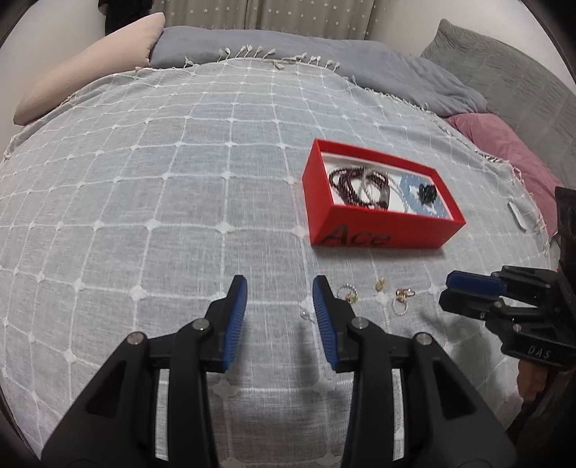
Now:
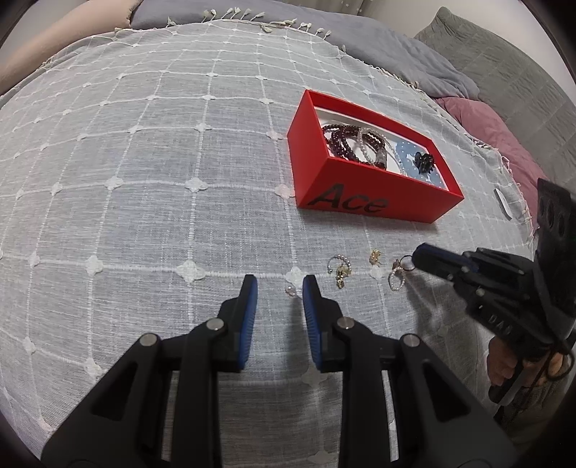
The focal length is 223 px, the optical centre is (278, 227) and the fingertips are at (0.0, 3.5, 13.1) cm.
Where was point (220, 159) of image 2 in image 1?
[244, 204]
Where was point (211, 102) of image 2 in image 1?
[233, 149]
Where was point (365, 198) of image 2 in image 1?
[370, 234]
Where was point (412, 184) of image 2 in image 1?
[412, 218]
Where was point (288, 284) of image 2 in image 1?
[302, 310]
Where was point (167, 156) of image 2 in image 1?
[198, 202]
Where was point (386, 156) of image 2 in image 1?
[389, 193]
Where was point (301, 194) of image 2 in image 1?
[314, 234]
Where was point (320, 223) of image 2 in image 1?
[330, 257]
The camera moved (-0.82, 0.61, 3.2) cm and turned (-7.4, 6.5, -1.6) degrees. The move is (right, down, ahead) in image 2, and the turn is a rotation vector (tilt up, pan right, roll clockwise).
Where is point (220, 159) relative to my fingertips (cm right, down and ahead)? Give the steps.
Same point in image 1: (244, 204)
Lens distortion: too large to triangulate
Depth ≈ 18.1 cm
Right of the camera ≈ -5.0 cm
Down from the camera ≈ -5.9 cm
From the fingertips = (right, down, depth) - fingertips = (-5.0, -5.9, 18.1) - (0.0, 3.5, 13.1) = (-5.0, -9.4, 5.0) cm
Would closing now pinch that exact spot? no
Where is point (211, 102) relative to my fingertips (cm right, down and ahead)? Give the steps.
Same point in image 1: (233, 149)
Lens distortion: too large to triangulate
Depth ≈ 21.8 cm
Right of the camera ≈ -7.8 cm
Down from the camera ≈ -14.4 cm
From the fingertips = (right, down, depth) - fingertips = (-7.8, -14.4, 21.8) - (0.0, 3.5, 13.1) = (-7.8, -17.9, 8.7) cm
Would closing now pinch that exact spot? no
